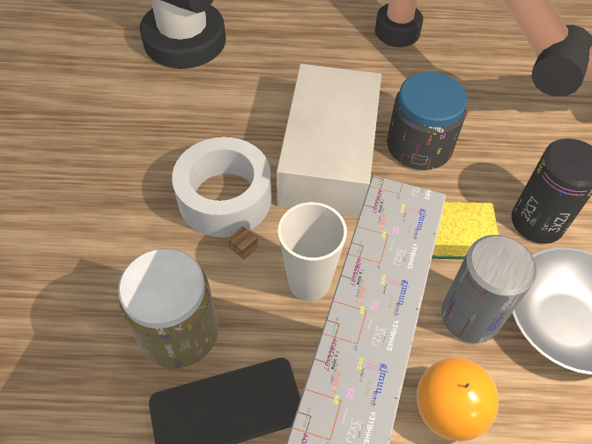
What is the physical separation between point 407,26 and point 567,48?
0.989 feet

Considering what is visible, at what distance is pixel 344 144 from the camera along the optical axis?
70.6 centimetres

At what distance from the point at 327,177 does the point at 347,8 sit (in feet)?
1.315

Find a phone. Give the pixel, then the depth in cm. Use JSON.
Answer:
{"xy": [227, 406], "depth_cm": 59.8}

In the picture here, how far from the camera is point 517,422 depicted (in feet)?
1.964

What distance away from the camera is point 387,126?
0.816m

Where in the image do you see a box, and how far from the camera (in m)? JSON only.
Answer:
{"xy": [329, 139], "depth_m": 0.709}

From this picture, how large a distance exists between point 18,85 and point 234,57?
0.302m

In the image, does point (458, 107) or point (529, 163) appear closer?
point (458, 107)

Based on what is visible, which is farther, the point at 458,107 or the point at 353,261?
the point at 458,107

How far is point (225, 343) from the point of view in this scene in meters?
0.643

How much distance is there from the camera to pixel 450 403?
542 mm

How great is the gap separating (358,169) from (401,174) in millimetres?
106

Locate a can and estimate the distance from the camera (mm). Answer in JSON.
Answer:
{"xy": [487, 288], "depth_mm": 548}

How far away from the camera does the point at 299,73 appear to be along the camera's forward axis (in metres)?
0.770

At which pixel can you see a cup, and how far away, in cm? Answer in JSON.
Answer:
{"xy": [311, 240], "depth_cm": 65.6}

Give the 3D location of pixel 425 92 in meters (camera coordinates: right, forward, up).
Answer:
(0.155, 0.717, 0.155)

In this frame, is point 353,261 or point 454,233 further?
point 454,233

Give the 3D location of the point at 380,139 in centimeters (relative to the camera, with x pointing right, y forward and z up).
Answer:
(11.3, 80.2, 11.0)

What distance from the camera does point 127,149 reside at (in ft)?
2.586

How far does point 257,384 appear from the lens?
61.0cm
